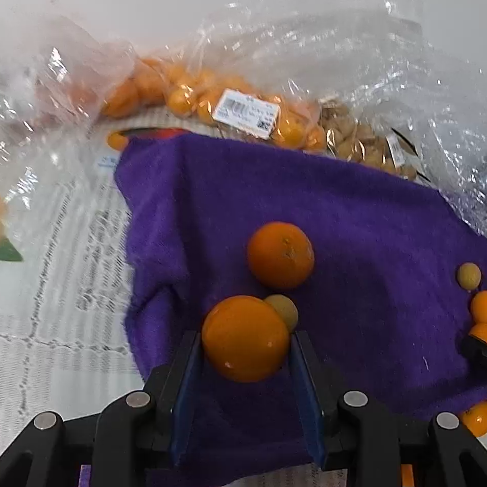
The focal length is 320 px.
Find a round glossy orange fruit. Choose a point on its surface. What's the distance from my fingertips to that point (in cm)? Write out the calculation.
Where the fingertips would meet: at (244, 342), depth ≈ 13.1 cm
Round glossy orange fruit: at (245, 340), depth ≈ 10.8 cm
Forward = object depth - fingertip depth = 10.8 - 13.1 = -2.3 cm
Right of the fingertips ≈ 0.0 cm
Down from the fingertips ≈ -0.7 cm
Distance = √(forward² + right² + down²) = √((-2.3)² + 0.0² + (-0.7)²) = 2.4 cm
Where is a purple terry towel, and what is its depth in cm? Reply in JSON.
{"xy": [382, 303], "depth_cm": 21.6}
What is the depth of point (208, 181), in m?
0.22
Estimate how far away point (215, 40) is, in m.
0.26
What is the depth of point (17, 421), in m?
0.11
